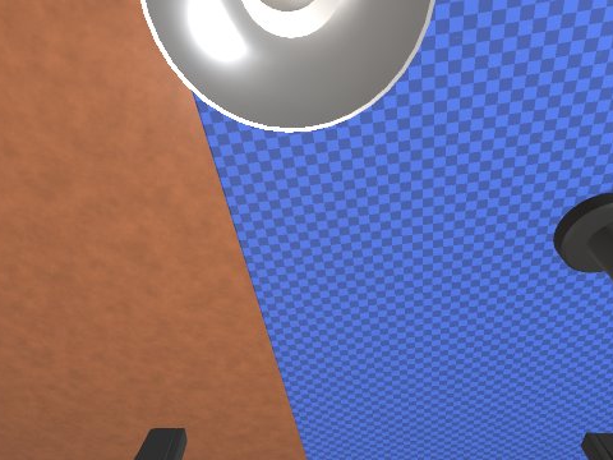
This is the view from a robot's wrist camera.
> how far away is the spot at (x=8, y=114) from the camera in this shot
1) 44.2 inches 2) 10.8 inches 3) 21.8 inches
1)
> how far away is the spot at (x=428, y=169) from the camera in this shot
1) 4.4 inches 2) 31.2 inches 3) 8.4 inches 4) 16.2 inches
4)
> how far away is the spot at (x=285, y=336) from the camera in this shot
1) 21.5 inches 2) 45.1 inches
1)
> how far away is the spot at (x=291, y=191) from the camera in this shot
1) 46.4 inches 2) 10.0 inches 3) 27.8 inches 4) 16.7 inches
4)
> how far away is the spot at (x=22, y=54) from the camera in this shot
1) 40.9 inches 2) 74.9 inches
1)
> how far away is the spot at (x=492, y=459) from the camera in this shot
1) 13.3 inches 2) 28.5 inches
2)
